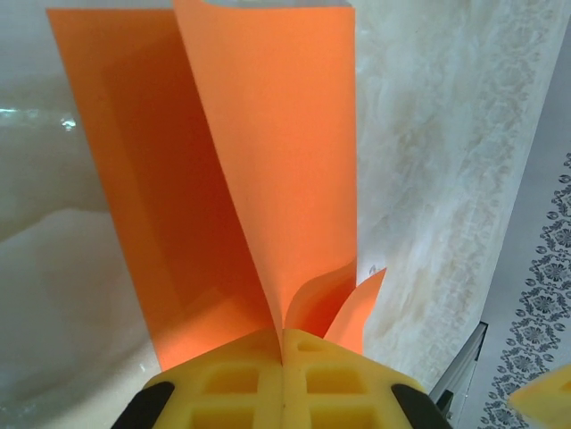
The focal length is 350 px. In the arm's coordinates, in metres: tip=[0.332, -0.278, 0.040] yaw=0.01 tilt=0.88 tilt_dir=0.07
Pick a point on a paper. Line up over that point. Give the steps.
Paper: at (238, 248)
Where the gripper would land: (227, 312)
Offset right in the picture ≈ 0.006 m
Offset up in the picture ≈ 0.019 m
Picture right, in the arm's axes = (cos(yaw), sin(yaw)) = (cos(0.01), sin(0.01)) = (1.000, 0.010)
Picture up, in the arm's axes = (-sin(yaw), cos(yaw)) = (-0.010, 1.000)
Move = offset right × picture right + offset up × picture up = 0.006 × (1.000, 0.010) + 0.019 × (-0.010, 1.000) = (0.006, 0.019) m
Target = tip + move = (0.332, -0.278) + (0.006, 0.019) = (0.338, -0.259) m
Length of the move = √(0.006² + 0.019²) = 0.01992 m
Already lined up (within 0.02 m)? 0.01992 < 0.02, so yes
